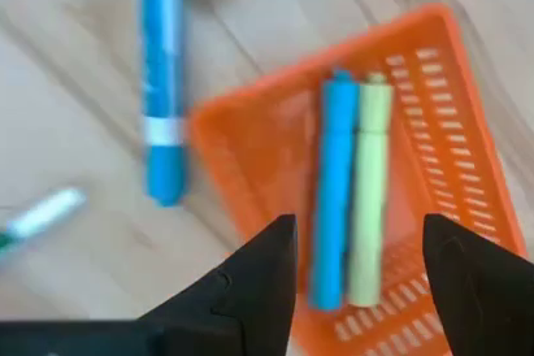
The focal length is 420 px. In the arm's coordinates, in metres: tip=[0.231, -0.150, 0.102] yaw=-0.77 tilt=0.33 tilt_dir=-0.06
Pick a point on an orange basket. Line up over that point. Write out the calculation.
Orange basket: pixel (377, 346)
Going straight down, the gripper lands at: (285, 160)
Offset right in the image ≈ 0.040 m
Offset up in the image ≈ -0.090 m
Image right, in the arm's axes = (cos(yaw), sin(yaw)) = (cos(-0.77), sin(-0.77)) = (0.718, -0.696)
Image up, in the arm's axes = (-sin(yaw), cos(yaw)) = (0.696, 0.718)
Move = offset right · image right + offset up · image up = 0.040 · (0.718, -0.696) + (-0.090) · (0.696, 0.718) = (-0.034, -0.092) m
New position = tip + move = (0.231, -0.150) + (-0.034, -0.092) = (0.197, -0.242) m
Length of the move = √((-0.034)² + (-0.092)²) = 0.098 m
Lined up before moving (within 0.02 m)? 0.098 ≥ 0.02, so no
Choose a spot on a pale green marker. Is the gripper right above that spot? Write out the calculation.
Pale green marker: pixel (374, 92)
Going straight down, the gripper lands at: (285, 160)
Offset right in the image ≈ 0.042 m
Offset up in the image ≈ 0.035 m
Image right, in the arm's axes = (cos(yaw), sin(yaw)) = (cos(-0.77), sin(-0.77)) = (0.718, -0.696)
Image up, in the arm's axes = (-sin(yaw), cos(yaw)) = (0.696, 0.718)
Move = offset right · image right + offset up · image up = 0.042 · (0.718, -0.696) + 0.035 · (0.696, 0.718) = (0.055, -0.004) m
New position = tip + move = (0.231, -0.150) + (0.055, -0.004) = (0.286, -0.154) m
Length of the move = √(0.055² + (-0.004)²) = 0.055 m
Lined up (within 0.02 m)? 0.055 ≥ 0.02, so no
